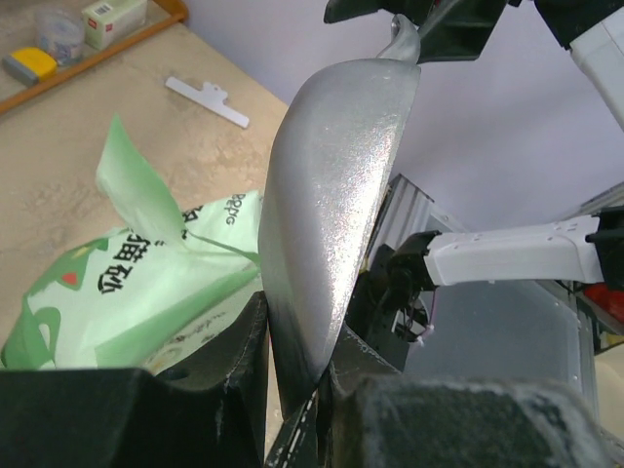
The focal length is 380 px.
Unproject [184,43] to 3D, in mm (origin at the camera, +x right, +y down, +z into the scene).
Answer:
(-247, -362, 702)

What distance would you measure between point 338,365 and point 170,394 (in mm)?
49

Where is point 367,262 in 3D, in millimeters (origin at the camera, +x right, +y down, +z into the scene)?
(88, 44, 665)

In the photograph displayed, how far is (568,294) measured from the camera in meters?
0.926

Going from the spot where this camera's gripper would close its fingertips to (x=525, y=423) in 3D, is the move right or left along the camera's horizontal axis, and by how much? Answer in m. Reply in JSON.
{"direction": "right", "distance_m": 0.026}

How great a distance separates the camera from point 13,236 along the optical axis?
432 mm

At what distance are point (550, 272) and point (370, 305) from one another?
0.275 metres

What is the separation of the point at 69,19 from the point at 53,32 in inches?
1.39

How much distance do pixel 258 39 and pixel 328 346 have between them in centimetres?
74.7

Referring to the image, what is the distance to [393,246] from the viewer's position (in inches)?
28.08

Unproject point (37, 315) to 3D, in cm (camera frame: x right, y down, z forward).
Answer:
(-21.9, 6.1, 29.3)

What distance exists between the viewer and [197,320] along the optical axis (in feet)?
0.921

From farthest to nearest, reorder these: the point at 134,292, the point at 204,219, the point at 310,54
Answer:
the point at 310,54
the point at 204,219
the point at 134,292

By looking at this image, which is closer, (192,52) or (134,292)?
(134,292)

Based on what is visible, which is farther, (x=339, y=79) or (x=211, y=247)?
(x=211, y=247)

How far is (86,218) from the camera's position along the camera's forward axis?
1.573 ft

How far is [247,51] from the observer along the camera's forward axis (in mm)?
736

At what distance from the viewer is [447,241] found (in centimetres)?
50.6

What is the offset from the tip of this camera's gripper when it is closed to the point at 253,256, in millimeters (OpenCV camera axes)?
(-40, -10, 138)

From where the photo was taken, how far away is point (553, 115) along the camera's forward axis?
2.012ft

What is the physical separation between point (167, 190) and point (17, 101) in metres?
0.388

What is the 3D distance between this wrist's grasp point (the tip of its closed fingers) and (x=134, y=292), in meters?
0.186

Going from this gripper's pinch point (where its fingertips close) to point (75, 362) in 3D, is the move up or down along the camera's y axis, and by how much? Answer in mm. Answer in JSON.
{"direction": "down", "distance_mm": 62}

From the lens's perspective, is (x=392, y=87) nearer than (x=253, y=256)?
Yes

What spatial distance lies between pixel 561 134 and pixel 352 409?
746mm

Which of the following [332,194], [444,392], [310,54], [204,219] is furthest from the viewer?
[310,54]

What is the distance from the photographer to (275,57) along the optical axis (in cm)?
72.2
